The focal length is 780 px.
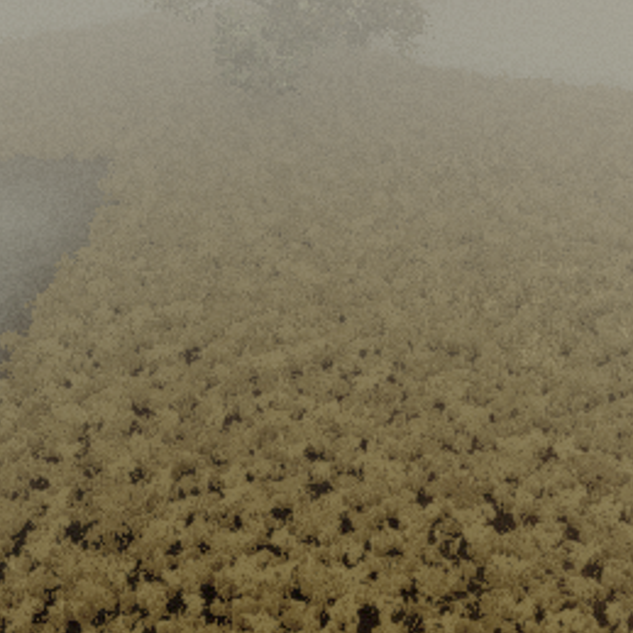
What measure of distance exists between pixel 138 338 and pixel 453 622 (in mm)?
10230

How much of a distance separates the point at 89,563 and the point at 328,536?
3.85 metres

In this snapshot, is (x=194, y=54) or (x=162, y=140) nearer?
(x=162, y=140)

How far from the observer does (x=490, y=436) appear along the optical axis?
49.4ft

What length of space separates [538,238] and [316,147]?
35.8 ft

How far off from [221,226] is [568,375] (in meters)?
11.5

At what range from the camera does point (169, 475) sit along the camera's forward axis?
1417 cm

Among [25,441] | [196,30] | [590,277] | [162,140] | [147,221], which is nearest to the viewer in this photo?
[25,441]

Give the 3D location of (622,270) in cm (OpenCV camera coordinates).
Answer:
(824, -123, 2055)

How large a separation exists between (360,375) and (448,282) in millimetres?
4792

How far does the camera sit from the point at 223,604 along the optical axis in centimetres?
1200

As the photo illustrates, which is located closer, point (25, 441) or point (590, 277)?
point (25, 441)

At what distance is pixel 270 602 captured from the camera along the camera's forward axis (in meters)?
11.9

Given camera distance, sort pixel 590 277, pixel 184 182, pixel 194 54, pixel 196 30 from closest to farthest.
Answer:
pixel 590 277
pixel 184 182
pixel 194 54
pixel 196 30

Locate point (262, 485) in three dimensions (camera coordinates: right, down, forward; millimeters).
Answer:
(-957, 3140, 14550)

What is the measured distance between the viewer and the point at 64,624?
1196cm

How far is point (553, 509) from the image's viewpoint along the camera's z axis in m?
13.2

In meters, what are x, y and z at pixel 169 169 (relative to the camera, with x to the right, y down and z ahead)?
(-5.13, -5.20, 28.25)

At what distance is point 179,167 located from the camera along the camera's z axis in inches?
1086

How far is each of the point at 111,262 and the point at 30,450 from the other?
298 inches

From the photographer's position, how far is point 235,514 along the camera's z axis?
13.9 m

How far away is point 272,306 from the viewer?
19676 millimetres

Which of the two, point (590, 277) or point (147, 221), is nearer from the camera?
point (590, 277)
